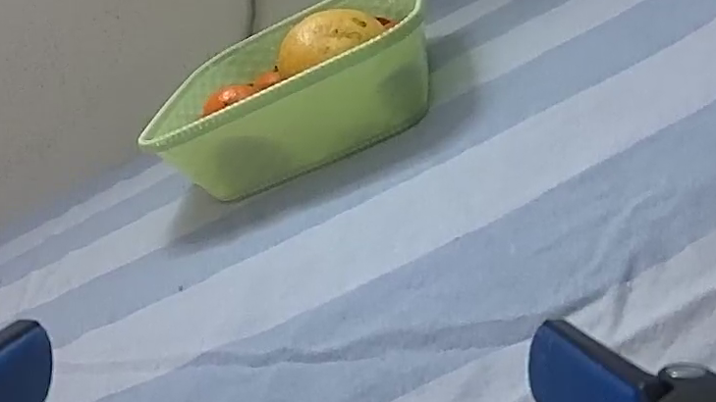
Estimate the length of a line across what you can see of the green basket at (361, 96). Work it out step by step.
True size ≈ 15.2 cm
Edge pixels: (163, 158), (424, 36)
Apparent size = sqrt((424 - 163)^2 + (158 - 36)^2) = 288 px
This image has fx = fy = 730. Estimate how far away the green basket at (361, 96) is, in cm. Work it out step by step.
Depth = focal length * true size / apparent size = 730 * 15.2 / 288 = 38.5 cm
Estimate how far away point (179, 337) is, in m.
0.301
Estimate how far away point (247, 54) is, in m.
0.522
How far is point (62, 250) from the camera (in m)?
0.482
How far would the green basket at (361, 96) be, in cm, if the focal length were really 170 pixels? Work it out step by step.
Depth = focal length * true size / apparent size = 170 * 15.2 / 288 = 9.0 cm
